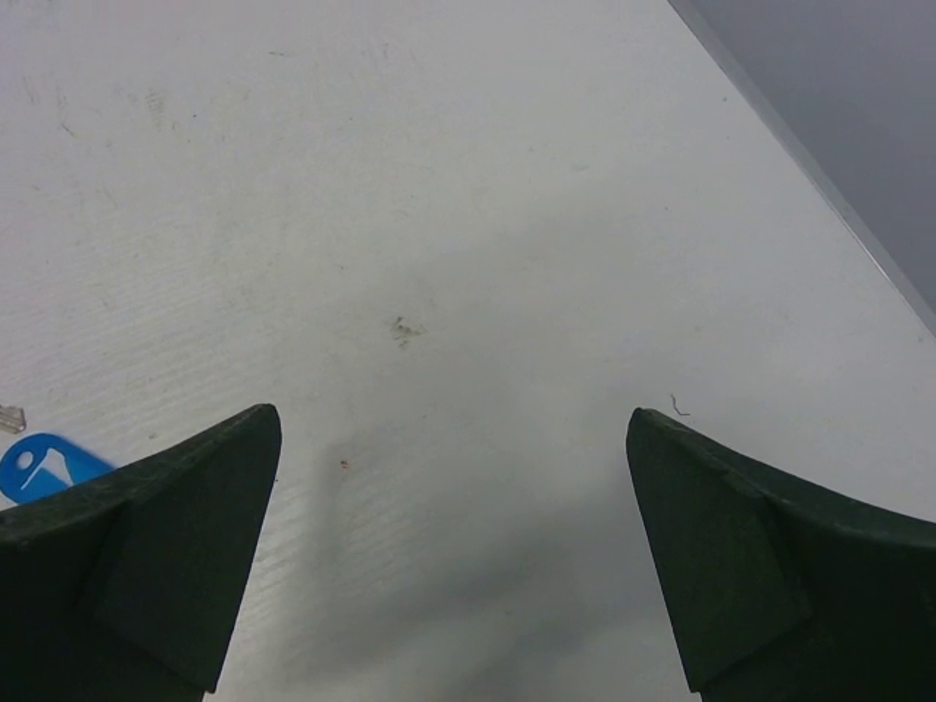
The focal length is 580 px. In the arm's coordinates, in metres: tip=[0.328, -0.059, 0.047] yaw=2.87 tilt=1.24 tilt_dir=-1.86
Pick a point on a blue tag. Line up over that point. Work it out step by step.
Blue tag: at (44, 464)
Going straight down, the gripper lands at: (449, 457)
Error right in the picture ≈ -0.131 m
Error up in the picture ≈ -0.004 m
Picture right, in the arm's axes = (cos(yaw), sin(yaw)) = (cos(2.87), sin(2.87)) = (-0.963, 0.268)
Picture up, in the arm's axes = (-sin(yaw), cos(yaw)) = (-0.268, -0.963)
Move = error right × picture right + error up × picture up = -0.131 × (-0.963, 0.268) + (-0.004) × (-0.268, -0.963) = (0.127, -0.031) m
Target = tip + move = (0.328, -0.059) + (0.127, -0.031) = (0.455, -0.090) m
Length of the move = √(0.127² + (-0.031)²) = 0.131 m
Already lined up (within 0.02 m)? 0.131 ≥ 0.02, so no
